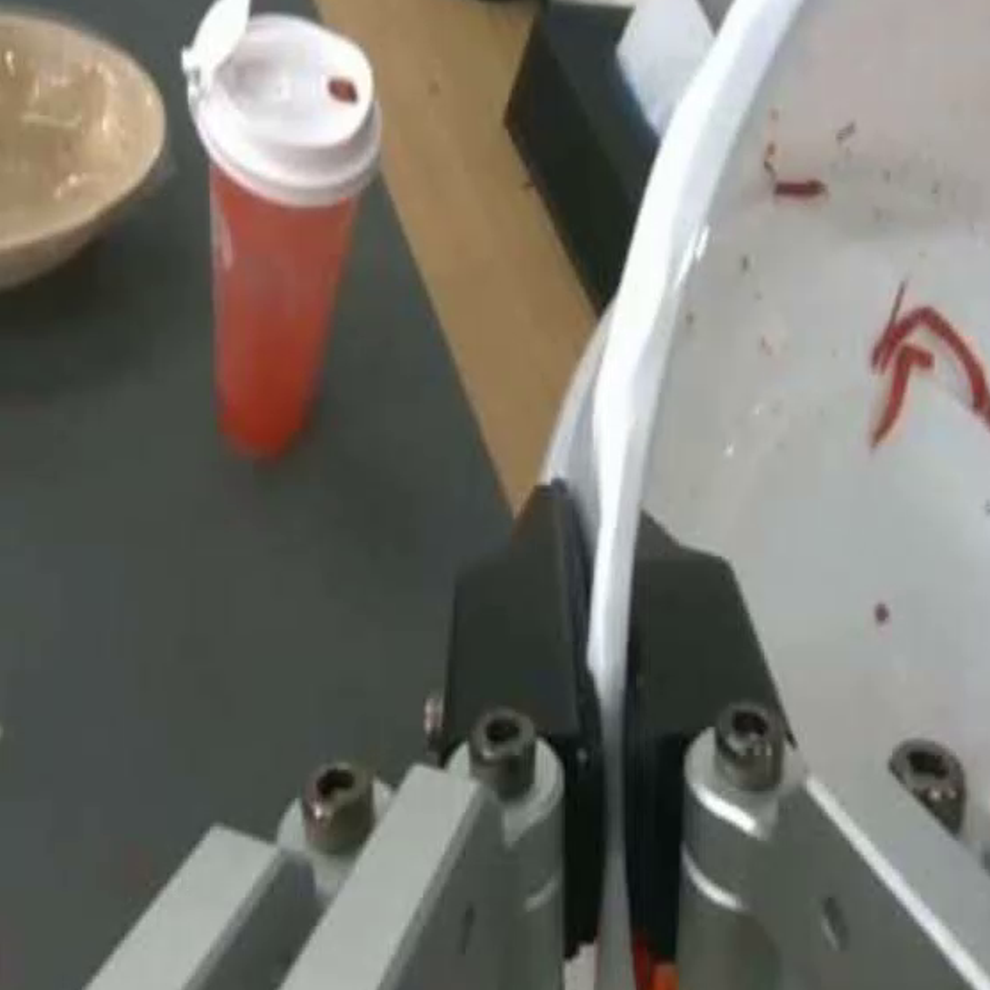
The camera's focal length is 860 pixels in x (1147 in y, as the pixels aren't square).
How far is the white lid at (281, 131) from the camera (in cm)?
40.6
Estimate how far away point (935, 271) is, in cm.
18.9
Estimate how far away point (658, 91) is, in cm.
69.8
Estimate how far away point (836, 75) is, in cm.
16.2
